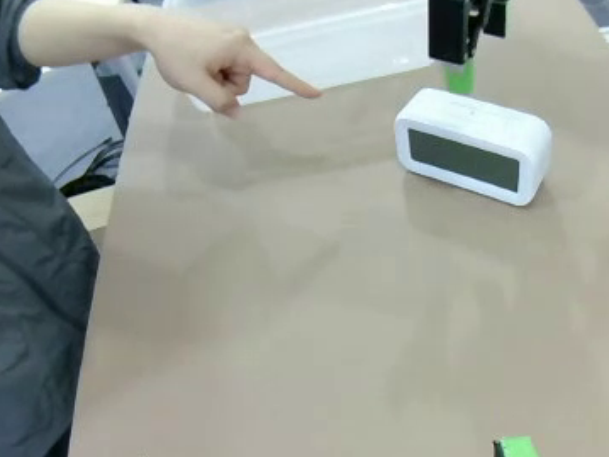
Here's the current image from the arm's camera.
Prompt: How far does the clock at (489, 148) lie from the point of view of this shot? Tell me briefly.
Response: The camera is 501 millimeters from the clock at (489, 148).

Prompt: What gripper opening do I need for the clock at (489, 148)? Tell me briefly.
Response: I'd say 80 millimeters.

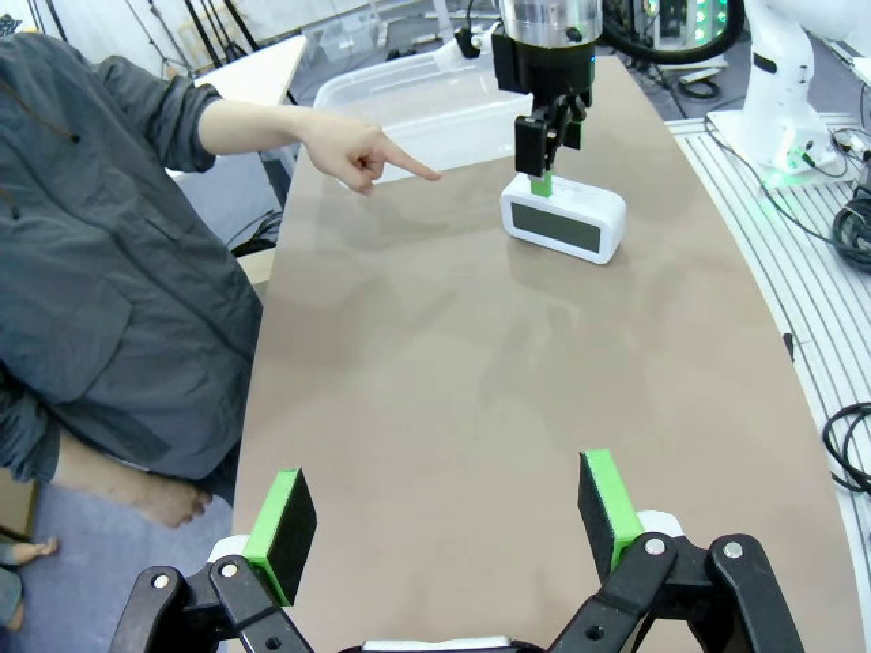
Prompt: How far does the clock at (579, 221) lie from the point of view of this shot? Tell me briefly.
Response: The camera is 501 millimeters from the clock at (579, 221).

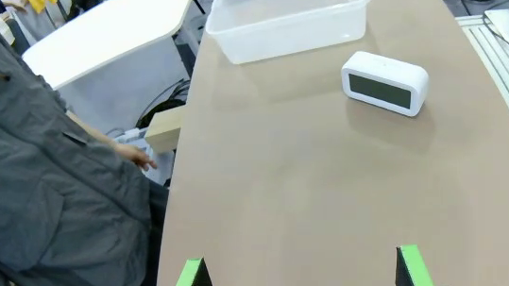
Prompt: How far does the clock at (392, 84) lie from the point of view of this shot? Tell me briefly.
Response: The camera is 503 millimeters from the clock at (392, 84).

